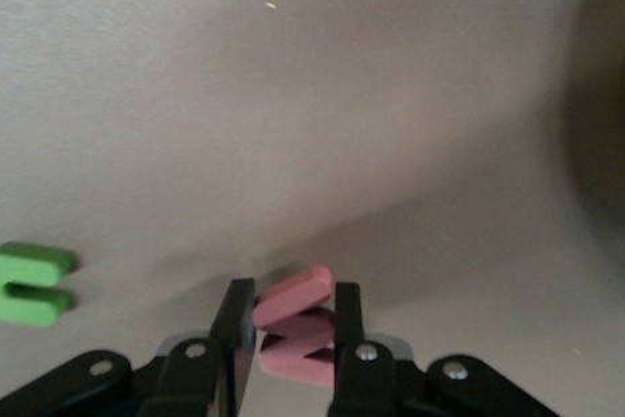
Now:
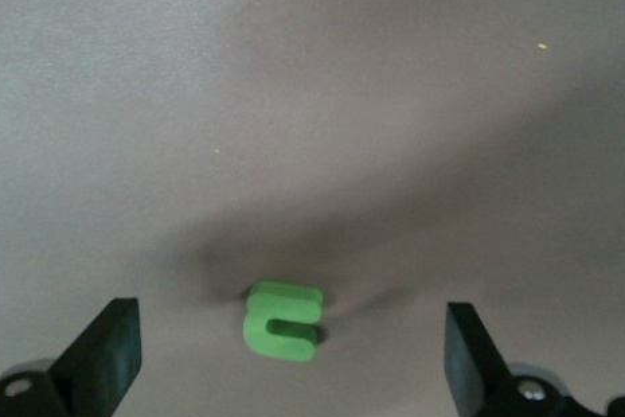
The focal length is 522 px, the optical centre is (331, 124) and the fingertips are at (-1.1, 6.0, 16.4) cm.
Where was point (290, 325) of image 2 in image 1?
[32, 289]
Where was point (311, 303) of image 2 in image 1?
[49, 266]
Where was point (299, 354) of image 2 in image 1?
[38, 319]
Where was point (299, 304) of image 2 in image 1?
[36, 267]
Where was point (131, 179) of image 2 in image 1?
out of view
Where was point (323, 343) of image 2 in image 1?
[72, 310]
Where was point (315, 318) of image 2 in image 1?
[51, 281]
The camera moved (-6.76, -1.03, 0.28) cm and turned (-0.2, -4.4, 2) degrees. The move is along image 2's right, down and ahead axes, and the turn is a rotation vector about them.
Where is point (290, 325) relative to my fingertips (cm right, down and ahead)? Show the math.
In image 1: (32, 289)
Lens distortion: small
Corrected for the turn = (32, 289) rotated by (0.2, 4.4, -2) degrees = (89, 290)
Disparity in x = 89 - 290 = -201 px
Pixels from centre = 89 - 331 = -242 px
Depth = (focal length × move right - pixels from centre × move ahead) / disparity = (522 × (-6.76) - (-242) × 0.28) / (-201) = (-3528.72 - (-67.76)) / (-201) = -3460.96 / (-201) = 17.2 cm
Right of the camera = (x - centre x) × depth / focal length = (290 - 331) × 17.2 / 522 = -1.4 cm
Down from the camera = (y - centre y) × depth / focal length = (325 - 124) × 17.2 / 522 = 6.6 cm
Offset = (right, down, depth) - fingertips = (-1.4, 6.6, 17.2) - (-1.1, 6.0, 16.4) = (-0.3, 0.6, 0.8) cm
Between the fingers? maybe
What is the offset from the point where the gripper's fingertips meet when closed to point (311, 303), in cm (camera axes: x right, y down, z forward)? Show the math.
In image 1: (49, 266)
Lens distortion: small
Corrected for the turn = (49, 266) rotated by (0.2, 4.4, -2) degrees = (104, 268)
Disparity in x = 104 - 311 = -207 px
Pixels from centre = 104 - 331 = -227 px
Depth = (focal length × move right - pixels from centre × move ahead) / disparity = (522 × (-6.76) - (-227) × 0.28) / (-207) = (-3528.72 - (-63.56)) / (-207) = -3465.16 / (-207) = 16.7 cm
Right of the camera = (x - centre x) × depth / focal length = (311 - 331) × 16.7 / 522 = -0.6 cm
Down from the camera = (y - centre y) × depth / focal length = (303 - 124) × 16.7 / 522 = 5.7 cm
Offset = (right, down, depth) - fingertips = (-0.6, 5.7, 16.7) - (-1.1, 6.0, 16.4) = (0.5, -0.3, 0.3) cm
Between the fingers? yes
